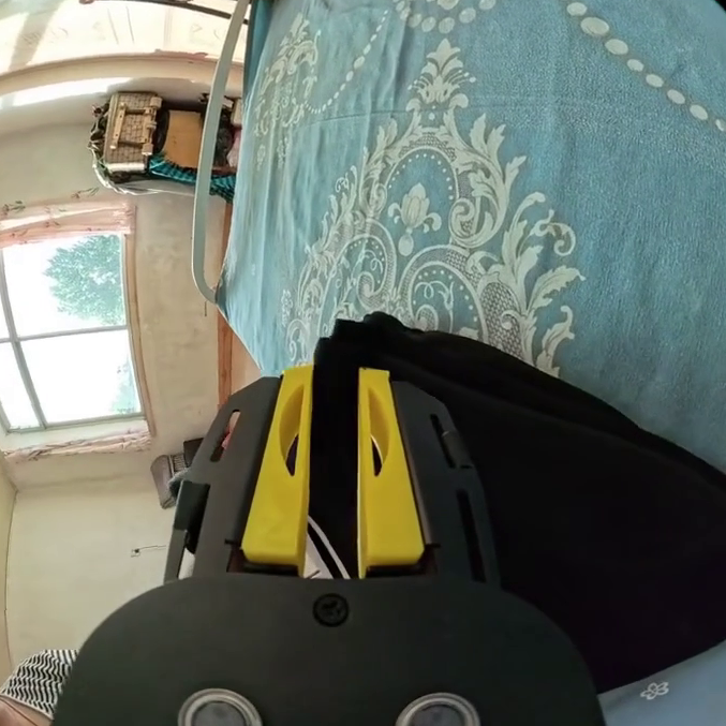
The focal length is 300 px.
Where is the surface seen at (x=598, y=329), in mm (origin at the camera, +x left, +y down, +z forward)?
(-169, -25, 179)

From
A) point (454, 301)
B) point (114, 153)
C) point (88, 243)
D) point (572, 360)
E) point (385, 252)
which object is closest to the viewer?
point (572, 360)

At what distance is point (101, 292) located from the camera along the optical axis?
9.227 ft

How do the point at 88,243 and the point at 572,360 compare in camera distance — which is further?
the point at 88,243

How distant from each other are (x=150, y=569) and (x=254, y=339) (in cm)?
433.7

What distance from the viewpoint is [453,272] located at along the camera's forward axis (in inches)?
10.97

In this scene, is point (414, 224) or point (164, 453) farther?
point (164, 453)

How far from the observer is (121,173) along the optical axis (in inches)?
69.44

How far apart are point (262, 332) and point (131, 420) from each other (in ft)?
15.903

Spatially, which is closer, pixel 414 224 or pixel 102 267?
pixel 414 224

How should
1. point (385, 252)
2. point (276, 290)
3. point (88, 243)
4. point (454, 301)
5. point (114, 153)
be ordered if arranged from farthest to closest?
point (88, 243) → point (114, 153) → point (276, 290) → point (385, 252) → point (454, 301)

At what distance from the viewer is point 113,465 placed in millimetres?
3746

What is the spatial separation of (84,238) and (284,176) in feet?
11.995

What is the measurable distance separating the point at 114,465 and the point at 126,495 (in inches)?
23.11

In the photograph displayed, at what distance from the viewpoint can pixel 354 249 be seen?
397 millimetres

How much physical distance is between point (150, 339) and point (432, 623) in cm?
442.0

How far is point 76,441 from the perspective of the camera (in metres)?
3.251

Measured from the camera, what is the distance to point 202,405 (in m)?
4.309

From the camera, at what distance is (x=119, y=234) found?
2523 mm

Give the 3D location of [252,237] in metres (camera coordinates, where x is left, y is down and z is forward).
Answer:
(0.282, -0.330, 0.714)

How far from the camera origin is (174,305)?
3.366 m

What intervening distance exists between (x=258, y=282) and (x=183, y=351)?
3.783 metres

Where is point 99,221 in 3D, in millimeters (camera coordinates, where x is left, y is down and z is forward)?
(2812, -1602, 2266)
